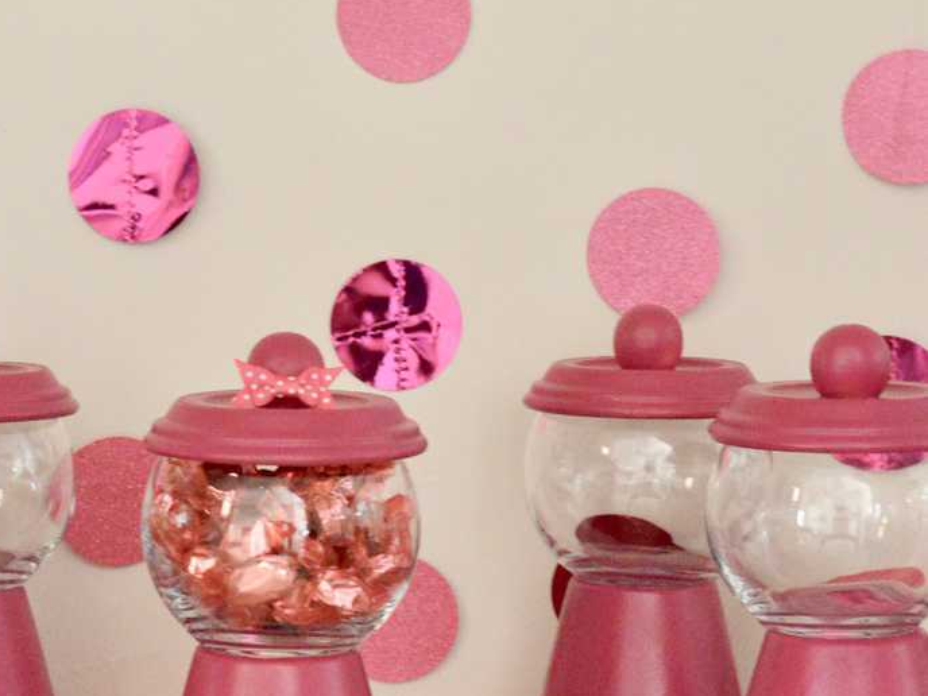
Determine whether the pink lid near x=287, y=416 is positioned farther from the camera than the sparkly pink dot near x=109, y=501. No
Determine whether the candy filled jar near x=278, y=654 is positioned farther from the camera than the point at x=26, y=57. No
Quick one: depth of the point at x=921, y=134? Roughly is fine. 132 cm
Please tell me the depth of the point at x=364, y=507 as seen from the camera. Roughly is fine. 115 cm
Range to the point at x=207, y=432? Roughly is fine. 114 cm
